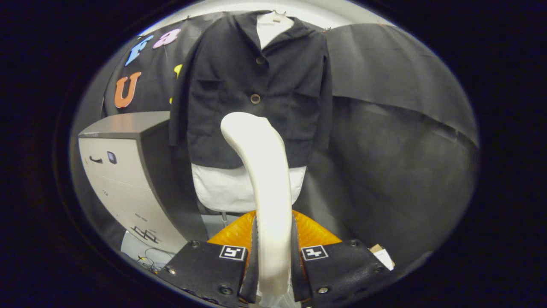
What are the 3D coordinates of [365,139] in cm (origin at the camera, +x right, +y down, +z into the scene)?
(26.0, -5.6, 34.3)

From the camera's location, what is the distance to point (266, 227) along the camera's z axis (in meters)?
0.096

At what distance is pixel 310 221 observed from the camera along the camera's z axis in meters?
0.108

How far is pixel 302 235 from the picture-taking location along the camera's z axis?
0.089 meters

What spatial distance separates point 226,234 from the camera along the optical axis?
0.083 m

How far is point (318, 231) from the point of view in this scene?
90 mm

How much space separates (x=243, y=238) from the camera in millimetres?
81

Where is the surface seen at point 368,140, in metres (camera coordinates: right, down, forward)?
(0.266, -0.052, 0.335)

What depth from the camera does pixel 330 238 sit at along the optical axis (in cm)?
7.7

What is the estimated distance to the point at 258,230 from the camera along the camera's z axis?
9.5cm

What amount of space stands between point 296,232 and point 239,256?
0.052 meters

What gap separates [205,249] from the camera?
5.4 cm

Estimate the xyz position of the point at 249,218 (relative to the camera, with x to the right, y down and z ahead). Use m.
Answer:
(-0.026, 0.066, 0.113)
